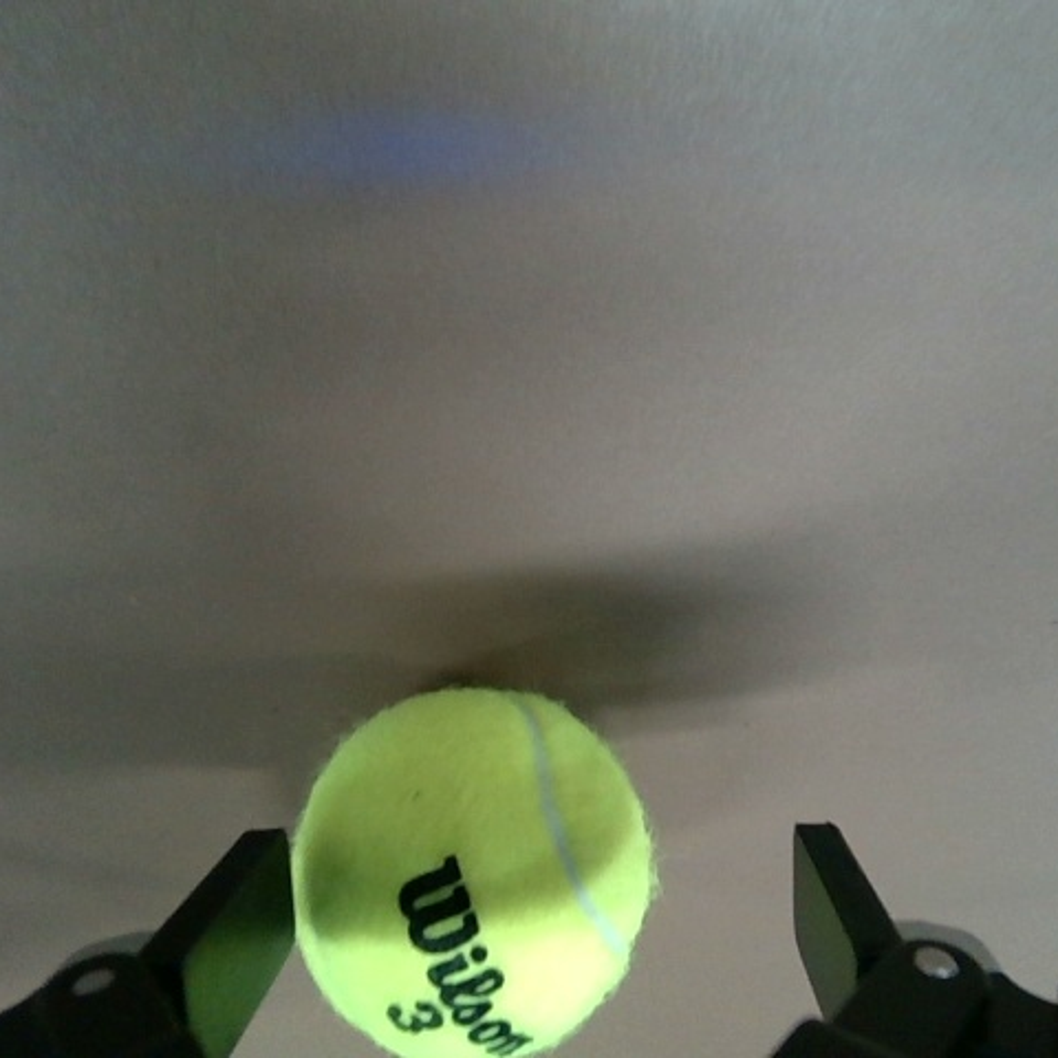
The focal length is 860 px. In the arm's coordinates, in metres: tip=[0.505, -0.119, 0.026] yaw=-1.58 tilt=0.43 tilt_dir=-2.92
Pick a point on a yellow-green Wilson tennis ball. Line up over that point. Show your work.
Yellow-green Wilson tennis ball: at (474, 871)
Spot straight below the gripper: (544, 843)
Offset right in the image ≈ -0.012 m
Offset up in the image ≈ 0.019 m, ignoring height (the point only appears below the landing spot because of the viewpoint)
Image right, in the arm's axes = (cos(yaw), sin(yaw)) = (cos(-1.58), sin(-1.58)) = (-0.009, -1.000)
Image up, in the arm's axes = (-sin(yaw), cos(yaw)) = (1.000, -0.009)
Move = offset right · image right + offset up · image up = -0.012 · (-0.009, -1.000) + 0.019 · (1.000, -0.009) = (0.019, 0.012) m
New position = tip + move = (0.505, -0.119) + (0.019, 0.012) = (0.524, -0.107) m
Distance to move = √(0.019² + 0.012²) = 0.022 m
Lined up before moving (within 0.02 m)? 0.022 ≥ 0.02, so no
